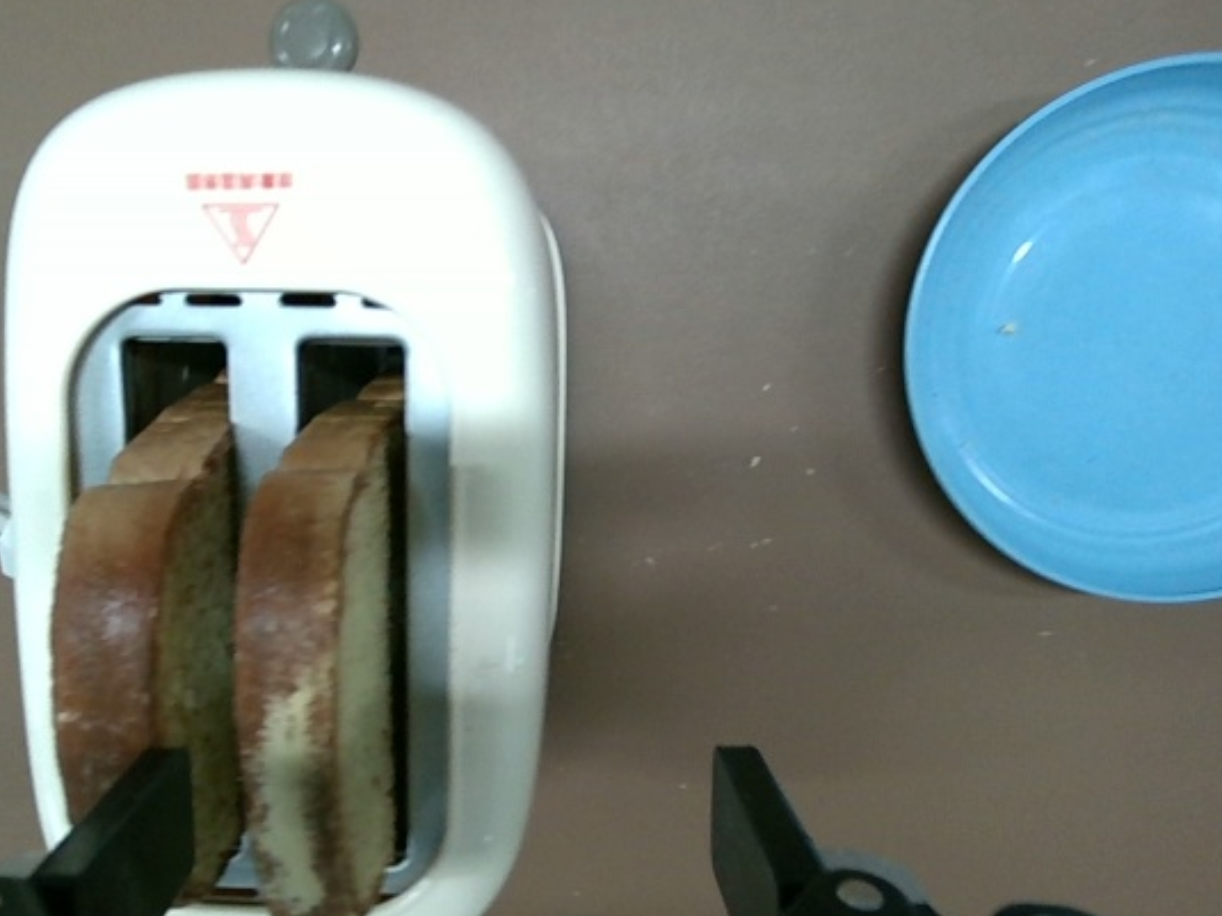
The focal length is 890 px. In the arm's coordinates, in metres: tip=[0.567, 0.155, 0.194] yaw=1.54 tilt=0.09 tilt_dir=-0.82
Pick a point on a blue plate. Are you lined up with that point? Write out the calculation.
Blue plate: at (1067, 350)
Going straight down, the gripper lands at: (477, 671)
Offset right in the picture: about 0.213 m
Offset up in the picture: about 0.062 m
Picture right, in the arm's axes = (cos(yaw), sin(yaw)) = (cos(1.54), sin(1.54)) = (0.031, 1.000)
Picture up, in the arm's axes = (-sin(yaw), cos(yaw)) = (-1.000, 0.031)
Move = offset right * picture right + offset up * picture up = 0.213 * (0.031, 1.000) + 0.062 * (-1.000, 0.031) = (-0.055, 0.215) m
Goal = tip + move = (0.567, 0.155) + (-0.055, 0.215) = (0.512, 0.370) m
Distance to move = sqrt((-0.055)^2 + 0.215^2) = 0.222 m
Lined up (within 0.02 m)? 0.222 >= 0.02, so no
